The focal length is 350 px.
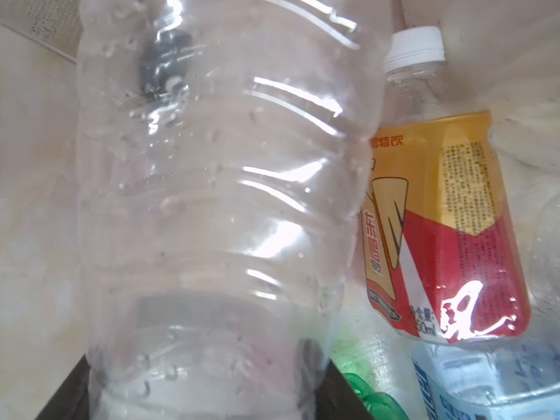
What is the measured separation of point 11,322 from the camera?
7.86 inches

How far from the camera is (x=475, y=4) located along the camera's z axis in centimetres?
16.2

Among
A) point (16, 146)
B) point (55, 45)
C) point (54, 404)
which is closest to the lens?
point (54, 404)

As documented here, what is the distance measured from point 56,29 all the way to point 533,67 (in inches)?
8.36

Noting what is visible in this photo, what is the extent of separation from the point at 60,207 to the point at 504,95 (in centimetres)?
23.6

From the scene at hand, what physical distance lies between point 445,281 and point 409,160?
49 millimetres

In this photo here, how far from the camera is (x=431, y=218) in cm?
16.9

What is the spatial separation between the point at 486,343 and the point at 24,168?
0.254 metres

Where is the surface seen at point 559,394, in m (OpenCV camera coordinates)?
(0.108, 0.068, 0.183)

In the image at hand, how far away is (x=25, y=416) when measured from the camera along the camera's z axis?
20.7cm

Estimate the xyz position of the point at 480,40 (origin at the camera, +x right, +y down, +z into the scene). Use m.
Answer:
(0.083, -0.069, 0.169)

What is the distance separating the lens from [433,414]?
0.214 metres

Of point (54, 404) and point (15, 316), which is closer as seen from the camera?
point (54, 404)

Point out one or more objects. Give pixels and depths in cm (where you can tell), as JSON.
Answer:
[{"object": "orange bottle", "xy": [447, 225], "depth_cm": 16.9}, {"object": "clear bottle", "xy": [222, 193]}]

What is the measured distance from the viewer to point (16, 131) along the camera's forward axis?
187 mm

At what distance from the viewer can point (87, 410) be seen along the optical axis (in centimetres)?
7.4

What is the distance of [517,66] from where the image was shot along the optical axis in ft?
0.533

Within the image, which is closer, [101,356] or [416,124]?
[101,356]
